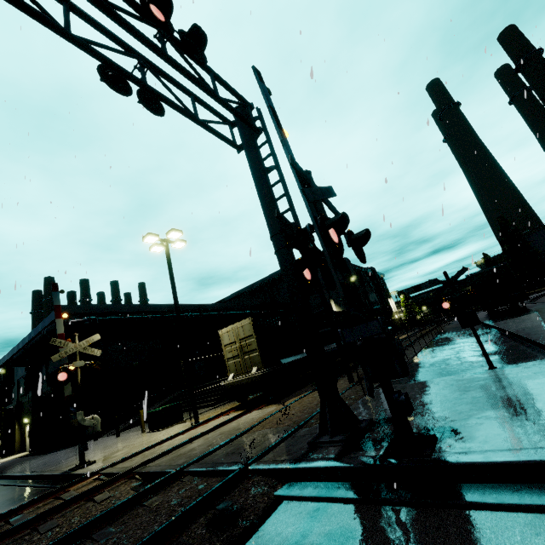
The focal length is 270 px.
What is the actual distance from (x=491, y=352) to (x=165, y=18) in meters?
15.4

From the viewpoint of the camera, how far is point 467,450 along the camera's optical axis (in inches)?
143

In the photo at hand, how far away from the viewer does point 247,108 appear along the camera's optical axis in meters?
7.79

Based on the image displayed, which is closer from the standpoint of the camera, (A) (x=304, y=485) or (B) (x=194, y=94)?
(A) (x=304, y=485)

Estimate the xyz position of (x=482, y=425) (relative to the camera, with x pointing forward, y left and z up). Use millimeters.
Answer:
(4211, -3244, -2362)

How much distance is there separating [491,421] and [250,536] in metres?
3.95

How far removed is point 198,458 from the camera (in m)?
6.69

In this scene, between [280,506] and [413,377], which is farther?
[413,377]

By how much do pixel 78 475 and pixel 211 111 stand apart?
1272cm

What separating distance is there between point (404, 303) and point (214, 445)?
7287 centimetres

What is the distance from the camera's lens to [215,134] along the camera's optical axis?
731 cm

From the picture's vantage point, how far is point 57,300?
469 inches

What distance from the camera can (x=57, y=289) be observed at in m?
12.1

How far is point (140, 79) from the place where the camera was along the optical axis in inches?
221

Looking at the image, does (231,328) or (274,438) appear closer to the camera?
(274,438)

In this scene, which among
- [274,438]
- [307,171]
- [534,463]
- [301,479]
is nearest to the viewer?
[534,463]

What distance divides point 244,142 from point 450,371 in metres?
10.1

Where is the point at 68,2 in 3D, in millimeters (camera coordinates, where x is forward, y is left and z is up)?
(4914, 3678, 4860)

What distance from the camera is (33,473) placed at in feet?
40.0

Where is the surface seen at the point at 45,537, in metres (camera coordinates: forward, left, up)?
(5.41, 4.50, -5.26)

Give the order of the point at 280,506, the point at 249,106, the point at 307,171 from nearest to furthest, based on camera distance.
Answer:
the point at 280,506, the point at 307,171, the point at 249,106

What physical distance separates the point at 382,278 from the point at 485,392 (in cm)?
7438

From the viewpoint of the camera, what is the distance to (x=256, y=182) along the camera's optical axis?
23.9 feet
